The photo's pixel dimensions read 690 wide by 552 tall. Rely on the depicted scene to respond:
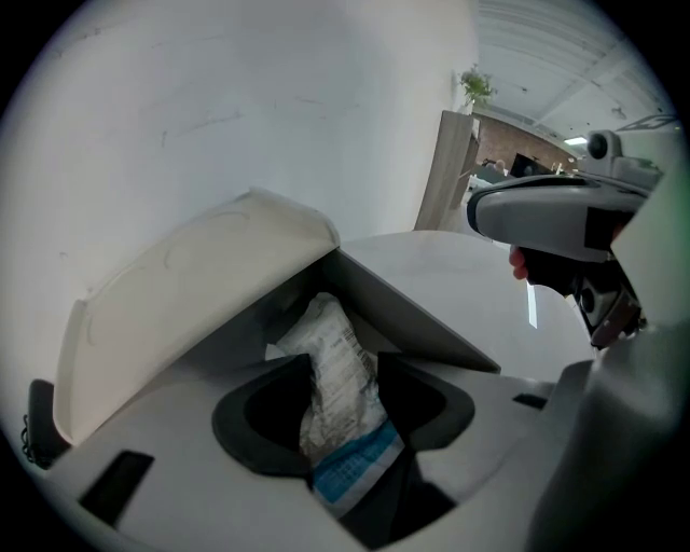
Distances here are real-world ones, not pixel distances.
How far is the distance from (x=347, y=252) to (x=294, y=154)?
0.193m

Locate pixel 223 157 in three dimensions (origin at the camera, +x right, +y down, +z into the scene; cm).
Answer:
(-13.4, -13.2, 13.2)

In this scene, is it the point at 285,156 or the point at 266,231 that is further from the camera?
the point at 285,156

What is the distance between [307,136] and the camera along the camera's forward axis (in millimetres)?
191

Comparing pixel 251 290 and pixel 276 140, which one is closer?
pixel 251 290

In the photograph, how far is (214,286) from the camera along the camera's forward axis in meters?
0.075

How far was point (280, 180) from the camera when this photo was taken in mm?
203

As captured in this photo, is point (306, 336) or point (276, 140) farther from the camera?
point (276, 140)

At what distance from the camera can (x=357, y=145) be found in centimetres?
26.6

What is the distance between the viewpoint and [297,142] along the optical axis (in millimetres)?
186

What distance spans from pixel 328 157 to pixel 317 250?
9.20 inches

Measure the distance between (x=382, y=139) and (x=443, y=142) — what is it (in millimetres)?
468

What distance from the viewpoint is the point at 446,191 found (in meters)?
0.633

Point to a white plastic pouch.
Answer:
[343, 404]

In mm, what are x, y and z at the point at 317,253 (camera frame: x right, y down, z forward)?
(-16, -13, 95)

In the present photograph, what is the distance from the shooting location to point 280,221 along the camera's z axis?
11.7cm

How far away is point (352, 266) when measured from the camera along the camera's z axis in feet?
0.352

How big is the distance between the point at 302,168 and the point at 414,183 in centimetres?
52.2
